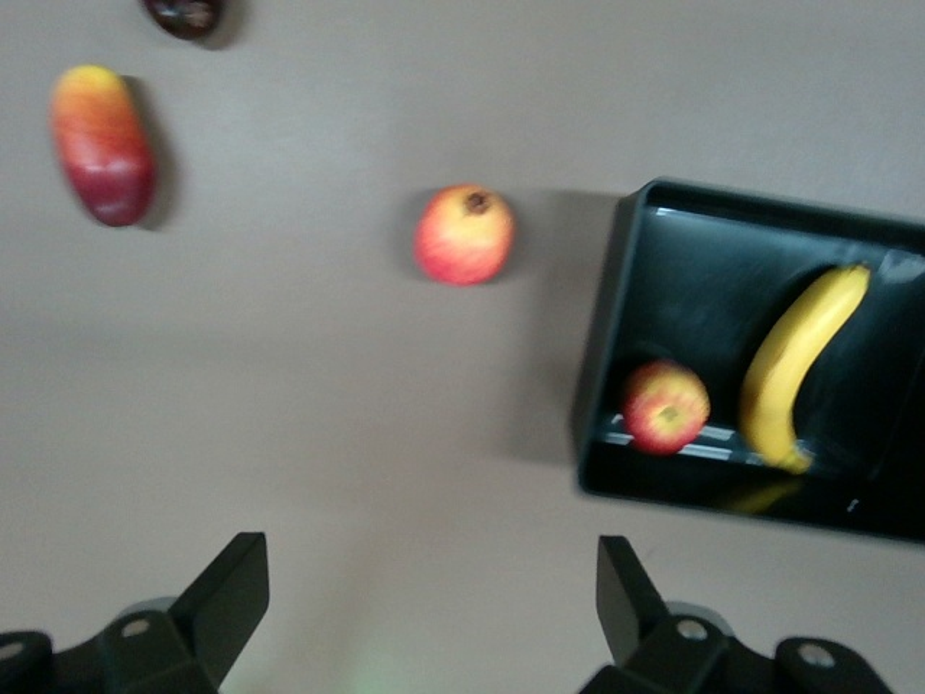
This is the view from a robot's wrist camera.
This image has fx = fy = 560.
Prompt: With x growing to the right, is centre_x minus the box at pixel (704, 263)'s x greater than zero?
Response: no

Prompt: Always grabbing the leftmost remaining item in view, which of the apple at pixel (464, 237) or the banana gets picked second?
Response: the banana

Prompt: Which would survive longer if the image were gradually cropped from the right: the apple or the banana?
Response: the apple

